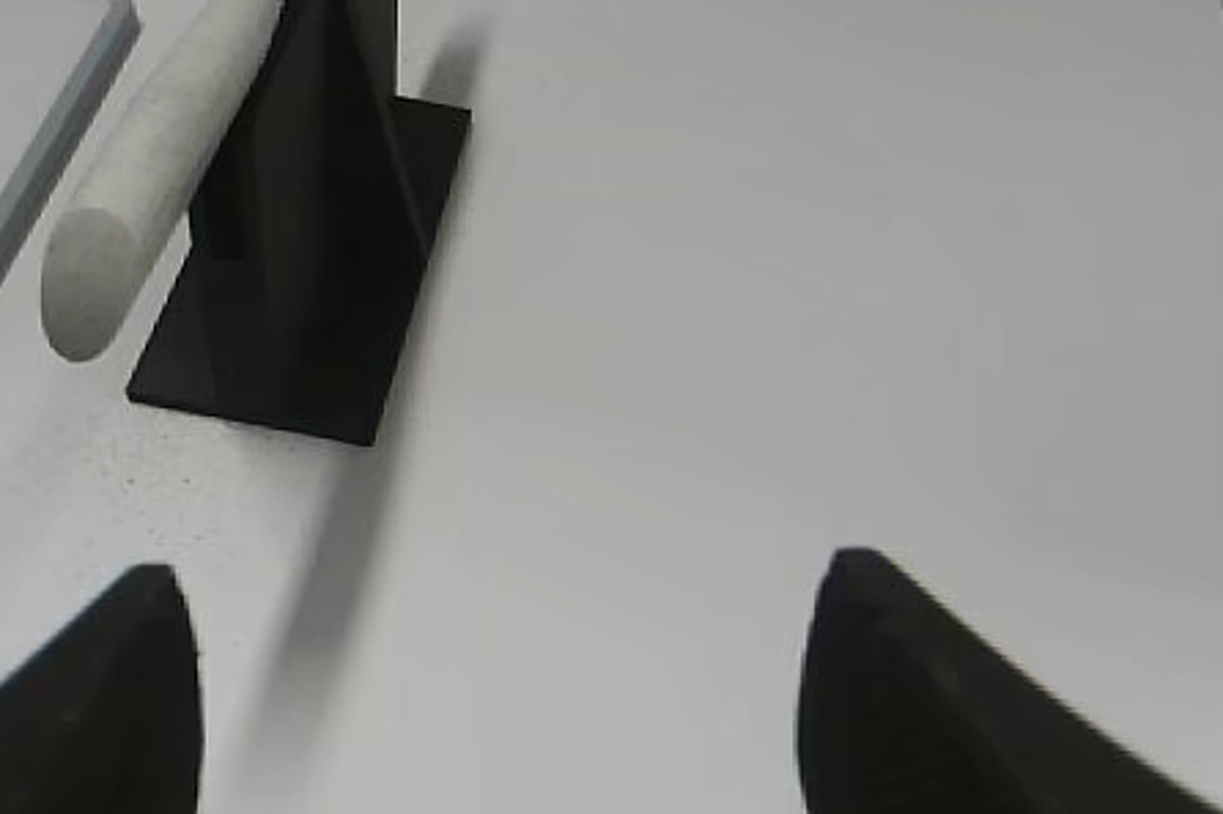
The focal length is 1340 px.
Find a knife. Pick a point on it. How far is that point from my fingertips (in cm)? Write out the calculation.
Where the fingertips would meet: at (510, 668), depth: about 12.1 cm
Knife: at (163, 119), depth: about 28.1 cm
Ahead = object depth - fingertip depth = 28.1 - 12.1 = 16.0 cm
Right of the fingertips: about -7.4 cm
Down from the fingertips: about -8.1 cm
Straight-line distance = sqrt(ahead^2 + right^2 + down^2) = sqrt(16.0^2 + (-7.4)^2 + (-8.1)^2) = 19.4 cm
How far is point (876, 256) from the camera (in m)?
0.481
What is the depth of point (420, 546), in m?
0.394
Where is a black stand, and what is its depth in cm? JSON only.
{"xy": [313, 193], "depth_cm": 39.5}
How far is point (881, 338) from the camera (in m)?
0.458
